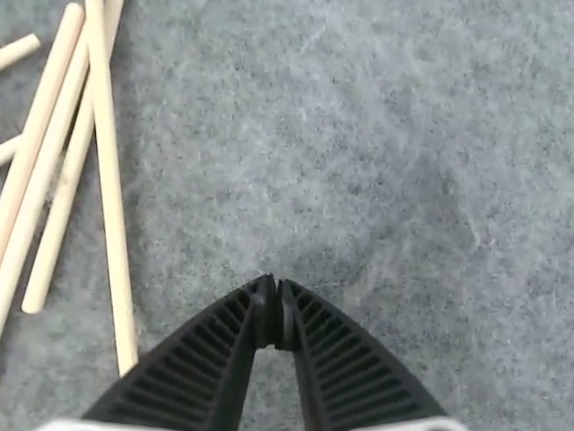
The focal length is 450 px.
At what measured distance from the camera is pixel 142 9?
0.531ft

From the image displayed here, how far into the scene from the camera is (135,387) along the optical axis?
0.087 meters

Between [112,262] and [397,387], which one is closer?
[397,387]

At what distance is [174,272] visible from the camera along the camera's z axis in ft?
0.497

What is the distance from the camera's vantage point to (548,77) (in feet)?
0.673

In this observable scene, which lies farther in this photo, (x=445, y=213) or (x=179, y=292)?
(x=445, y=213)

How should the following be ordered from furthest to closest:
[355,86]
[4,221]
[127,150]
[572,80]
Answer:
[572,80]
[355,86]
[127,150]
[4,221]

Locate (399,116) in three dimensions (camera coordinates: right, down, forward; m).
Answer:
(0.046, -0.040, 0.182)

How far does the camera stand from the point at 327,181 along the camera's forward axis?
0.171 m

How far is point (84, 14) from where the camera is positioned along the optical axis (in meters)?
0.150

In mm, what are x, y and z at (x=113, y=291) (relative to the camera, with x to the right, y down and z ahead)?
(-52, 23, 138)

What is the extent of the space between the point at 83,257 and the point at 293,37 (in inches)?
4.37

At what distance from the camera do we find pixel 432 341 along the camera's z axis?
0.170 m

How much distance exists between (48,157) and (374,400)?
0.383 ft

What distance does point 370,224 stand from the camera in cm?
17.2

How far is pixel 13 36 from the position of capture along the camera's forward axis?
14.8cm

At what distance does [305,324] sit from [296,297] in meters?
0.013

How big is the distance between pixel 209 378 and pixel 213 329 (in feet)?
0.066

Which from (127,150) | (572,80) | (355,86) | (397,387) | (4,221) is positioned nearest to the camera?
(397,387)

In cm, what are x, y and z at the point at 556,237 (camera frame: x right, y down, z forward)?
(11.5, 0.9, 19.1)

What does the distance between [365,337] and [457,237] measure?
0.094 m

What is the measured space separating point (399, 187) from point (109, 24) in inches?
4.70

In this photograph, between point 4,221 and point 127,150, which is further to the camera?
point 127,150
